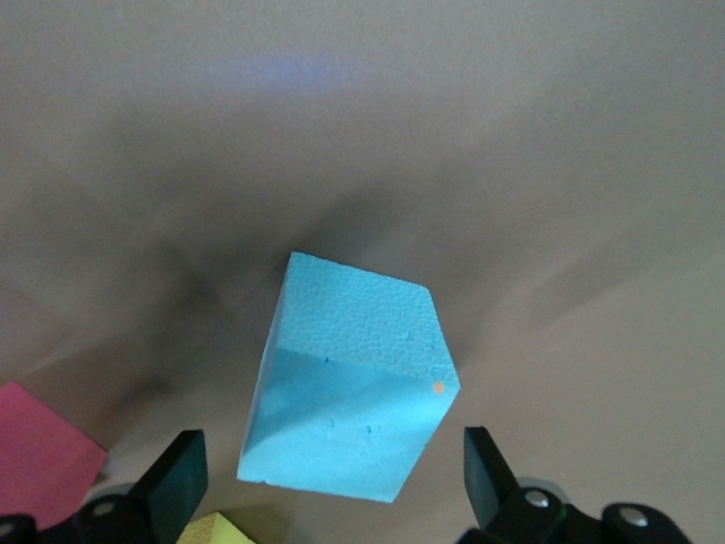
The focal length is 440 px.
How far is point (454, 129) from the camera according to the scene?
152mm

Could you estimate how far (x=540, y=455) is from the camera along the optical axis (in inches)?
9.54

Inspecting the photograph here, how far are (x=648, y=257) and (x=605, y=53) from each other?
3.40 inches

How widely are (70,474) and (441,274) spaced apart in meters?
0.192

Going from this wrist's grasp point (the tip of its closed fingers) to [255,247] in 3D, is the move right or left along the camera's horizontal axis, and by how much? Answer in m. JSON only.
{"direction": "left", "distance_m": 0.032}

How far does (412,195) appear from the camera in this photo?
0.163 metres

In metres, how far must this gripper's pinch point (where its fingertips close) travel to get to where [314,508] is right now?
0.122

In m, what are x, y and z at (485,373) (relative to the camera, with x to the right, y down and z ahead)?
(0.058, 0.048, 0.209)

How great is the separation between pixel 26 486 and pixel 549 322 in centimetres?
23.4

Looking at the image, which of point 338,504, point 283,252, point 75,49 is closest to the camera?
point 75,49

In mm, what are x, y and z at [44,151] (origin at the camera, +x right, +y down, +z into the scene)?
(-109, -42, 148)

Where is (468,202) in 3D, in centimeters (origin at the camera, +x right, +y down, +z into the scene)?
(3.9, -2.7, 16.6)

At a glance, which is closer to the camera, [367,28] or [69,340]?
[367,28]

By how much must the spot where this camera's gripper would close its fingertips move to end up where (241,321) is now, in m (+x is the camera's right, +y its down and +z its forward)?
(-0.042, -0.039, 0.023)

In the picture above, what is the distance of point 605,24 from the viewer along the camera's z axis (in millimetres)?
138

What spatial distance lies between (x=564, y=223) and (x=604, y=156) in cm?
2.8

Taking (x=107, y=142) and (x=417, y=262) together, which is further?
(x=417, y=262)

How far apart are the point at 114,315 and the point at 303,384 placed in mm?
103

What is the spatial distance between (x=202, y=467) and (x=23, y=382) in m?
0.116

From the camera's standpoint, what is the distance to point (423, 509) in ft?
0.862

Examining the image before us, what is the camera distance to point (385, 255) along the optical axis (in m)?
0.175

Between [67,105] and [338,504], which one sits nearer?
[67,105]

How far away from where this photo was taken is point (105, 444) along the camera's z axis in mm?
221

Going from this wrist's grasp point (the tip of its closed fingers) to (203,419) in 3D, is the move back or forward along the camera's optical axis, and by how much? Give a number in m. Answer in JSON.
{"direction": "forward", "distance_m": 0.051}

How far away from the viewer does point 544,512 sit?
3.87 inches

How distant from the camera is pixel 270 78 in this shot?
14.0cm

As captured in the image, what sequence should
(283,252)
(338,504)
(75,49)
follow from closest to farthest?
(75,49) → (283,252) → (338,504)
